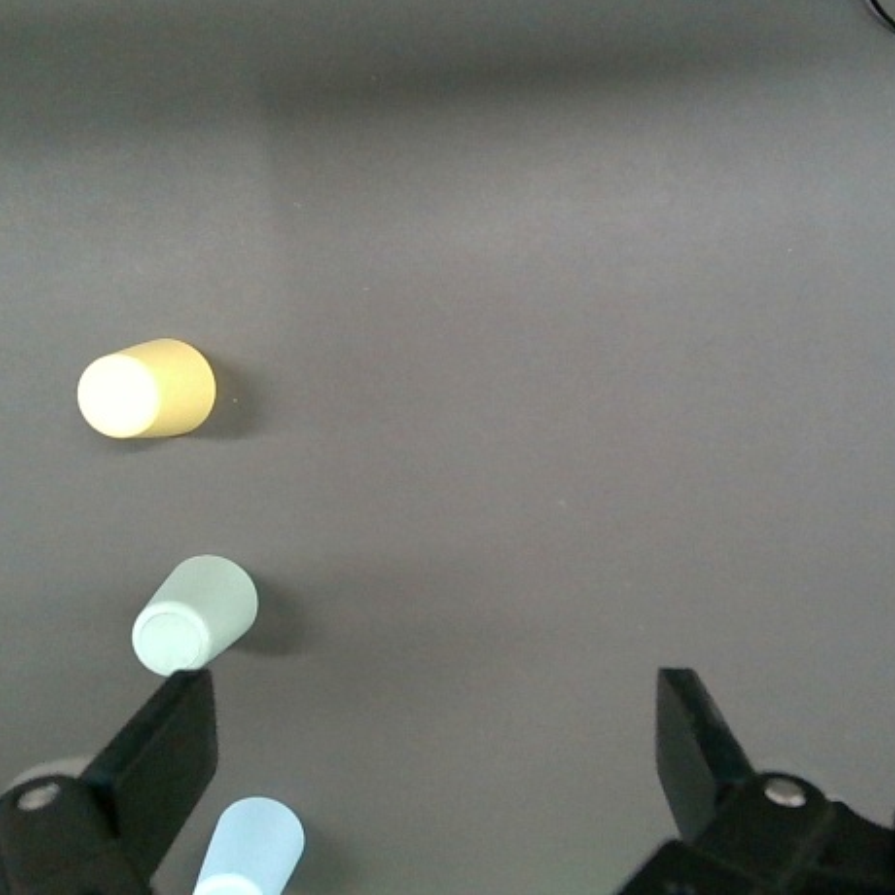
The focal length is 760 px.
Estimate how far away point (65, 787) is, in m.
0.110
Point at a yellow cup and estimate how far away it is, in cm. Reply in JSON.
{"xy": [146, 390], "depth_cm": 50.7}
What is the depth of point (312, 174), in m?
0.569
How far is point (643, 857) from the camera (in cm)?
64.6
